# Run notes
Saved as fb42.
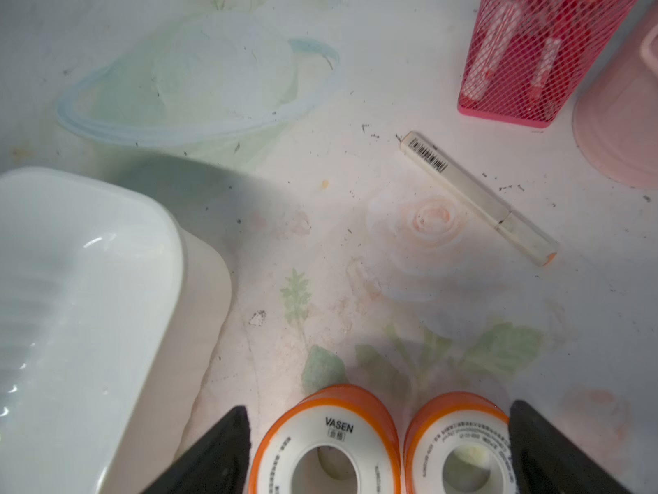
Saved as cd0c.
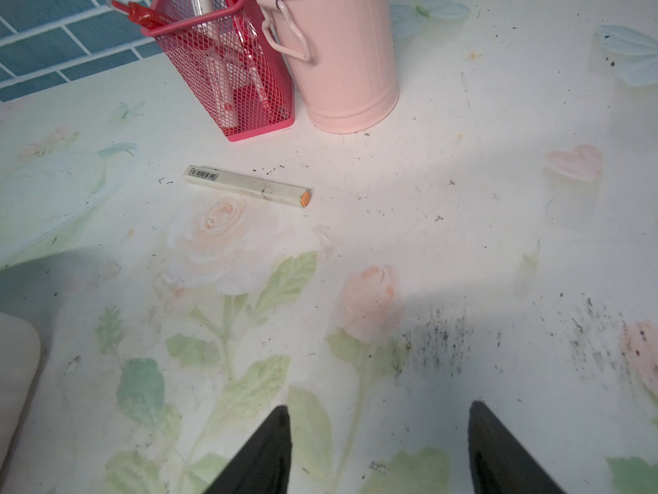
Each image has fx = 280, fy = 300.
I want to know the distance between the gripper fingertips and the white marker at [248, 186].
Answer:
About 21.0 centimeters
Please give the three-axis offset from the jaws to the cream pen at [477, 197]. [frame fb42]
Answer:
Right: 7.3 centimeters, up: 3.4 centimeters and forward: 13.2 centimeters
